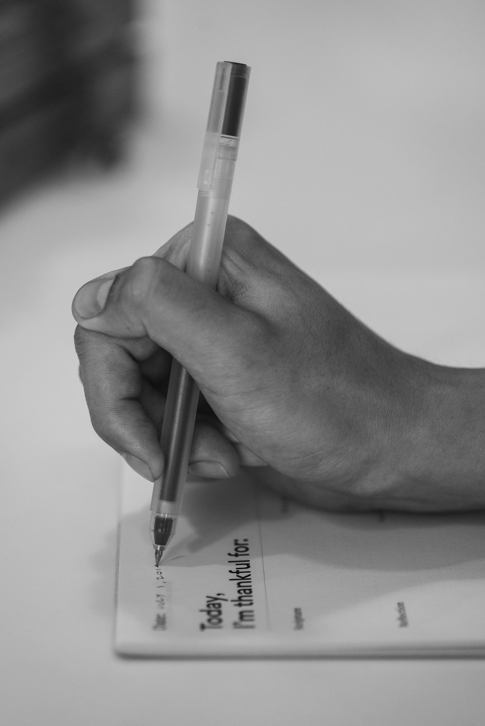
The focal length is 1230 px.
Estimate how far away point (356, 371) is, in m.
0.379
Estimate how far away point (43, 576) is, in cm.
36.7
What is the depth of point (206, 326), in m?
0.348
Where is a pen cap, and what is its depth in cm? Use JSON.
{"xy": [223, 116], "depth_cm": 35.8}
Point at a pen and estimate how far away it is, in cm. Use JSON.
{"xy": [207, 275], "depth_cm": 36.7}
